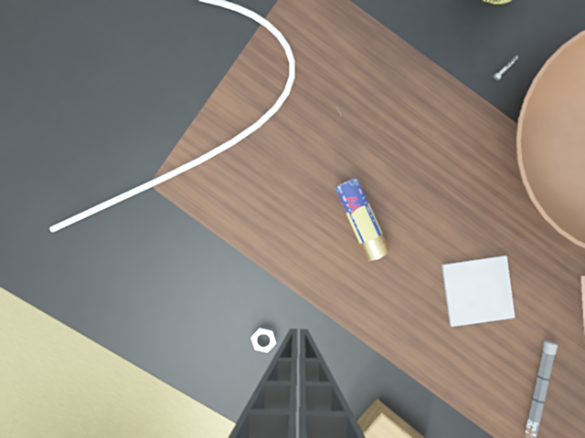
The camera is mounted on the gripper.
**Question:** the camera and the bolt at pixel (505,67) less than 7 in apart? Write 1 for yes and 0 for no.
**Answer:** 0

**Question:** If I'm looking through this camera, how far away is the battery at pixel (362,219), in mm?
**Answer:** 338 mm

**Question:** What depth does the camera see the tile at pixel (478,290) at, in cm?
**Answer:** 35.5 cm

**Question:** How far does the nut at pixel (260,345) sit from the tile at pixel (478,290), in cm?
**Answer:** 19.9 cm

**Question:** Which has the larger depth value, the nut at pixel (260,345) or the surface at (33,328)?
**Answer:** the surface at (33,328)

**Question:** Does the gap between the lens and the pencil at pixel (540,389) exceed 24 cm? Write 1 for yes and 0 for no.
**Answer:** 1

